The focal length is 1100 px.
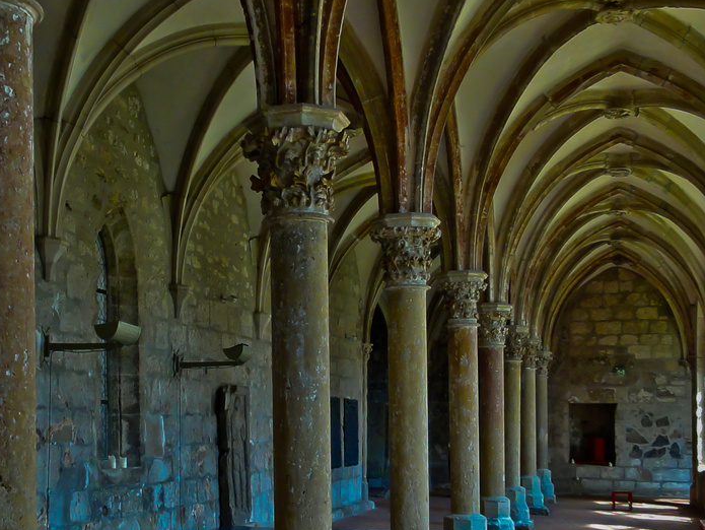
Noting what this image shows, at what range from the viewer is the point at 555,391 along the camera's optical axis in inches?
1200

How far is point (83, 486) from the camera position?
10.8 meters

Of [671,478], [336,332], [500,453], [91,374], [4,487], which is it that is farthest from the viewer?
[671,478]

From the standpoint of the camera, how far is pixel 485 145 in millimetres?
13010

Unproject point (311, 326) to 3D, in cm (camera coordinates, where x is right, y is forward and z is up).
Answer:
(-24, 641, -36)

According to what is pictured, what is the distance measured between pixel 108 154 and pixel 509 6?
181 inches

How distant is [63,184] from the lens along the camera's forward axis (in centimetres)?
1040

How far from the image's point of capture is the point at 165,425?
42.3 feet

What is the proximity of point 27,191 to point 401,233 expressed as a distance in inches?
246

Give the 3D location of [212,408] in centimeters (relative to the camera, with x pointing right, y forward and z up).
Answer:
(-185, 1439, -189)

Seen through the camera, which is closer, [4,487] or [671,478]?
[4,487]

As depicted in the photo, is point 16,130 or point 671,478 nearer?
point 16,130

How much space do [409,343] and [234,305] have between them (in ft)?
23.0

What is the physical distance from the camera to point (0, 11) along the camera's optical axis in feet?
10.4

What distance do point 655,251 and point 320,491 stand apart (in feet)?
71.5

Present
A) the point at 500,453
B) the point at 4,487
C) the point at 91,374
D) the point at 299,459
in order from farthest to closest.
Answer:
the point at 500,453 > the point at 91,374 > the point at 299,459 > the point at 4,487

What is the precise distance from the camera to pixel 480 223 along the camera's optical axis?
525 inches

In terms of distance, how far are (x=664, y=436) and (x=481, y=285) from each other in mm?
18579

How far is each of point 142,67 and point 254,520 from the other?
22.9ft

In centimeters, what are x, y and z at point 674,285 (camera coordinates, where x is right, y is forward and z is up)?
(800, 2835, -51)

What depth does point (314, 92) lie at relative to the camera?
666cm

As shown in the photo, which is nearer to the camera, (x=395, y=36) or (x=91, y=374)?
(x=395, y=36)

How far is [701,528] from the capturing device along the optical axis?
51.0 ft
